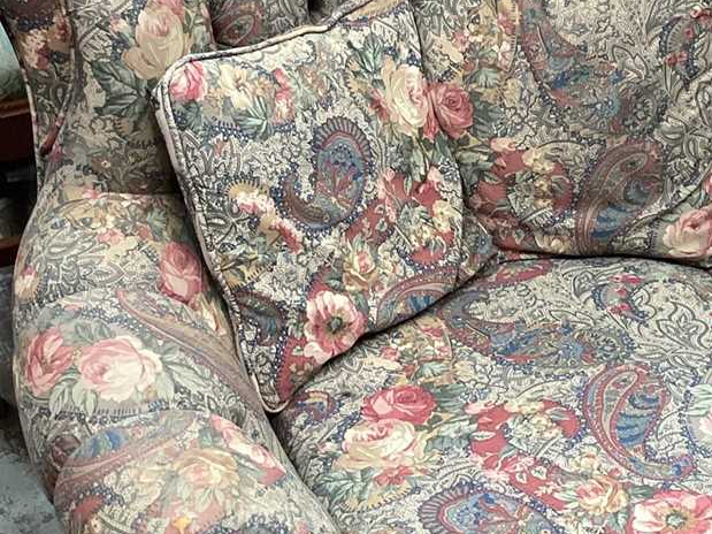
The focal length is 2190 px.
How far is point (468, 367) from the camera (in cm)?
196.7
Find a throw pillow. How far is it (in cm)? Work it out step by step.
Position in the image: (320, 185)
Opposite edges: (309, 27), (330, 358)
Size in pixels = sqrt((330 - 309)^2 + (358 - 27)^2) = 332 px
Physical size ≈ 29.5 cm
Depth = focal length * physical size / size in pixels = 2190 * 29.5 / 332 = 194.6 cm
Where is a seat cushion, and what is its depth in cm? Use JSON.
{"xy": [603, 512], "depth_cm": 180.6}
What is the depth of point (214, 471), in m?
1.673
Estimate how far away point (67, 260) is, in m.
1.842
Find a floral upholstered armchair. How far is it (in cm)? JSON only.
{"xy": [537, 398], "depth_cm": 192.0}
